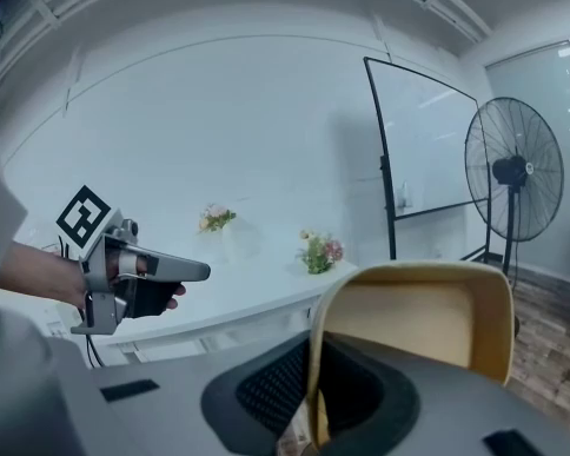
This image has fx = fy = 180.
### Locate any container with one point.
x=423, y=325

